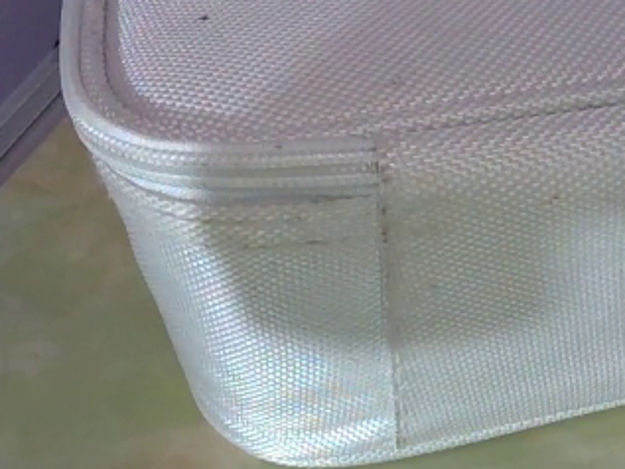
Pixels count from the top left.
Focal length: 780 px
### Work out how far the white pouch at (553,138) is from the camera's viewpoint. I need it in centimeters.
12.7

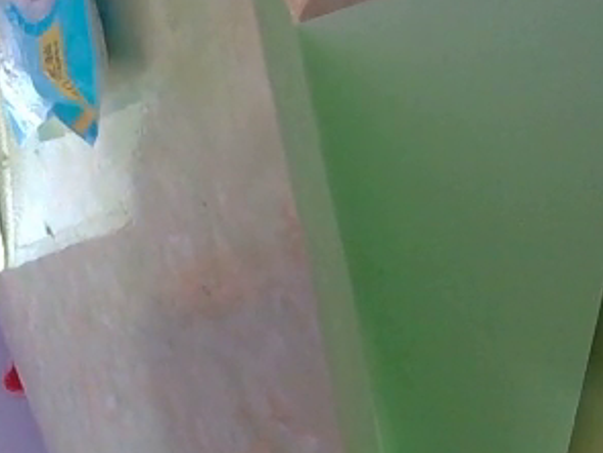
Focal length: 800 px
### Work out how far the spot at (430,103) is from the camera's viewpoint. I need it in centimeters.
11.0

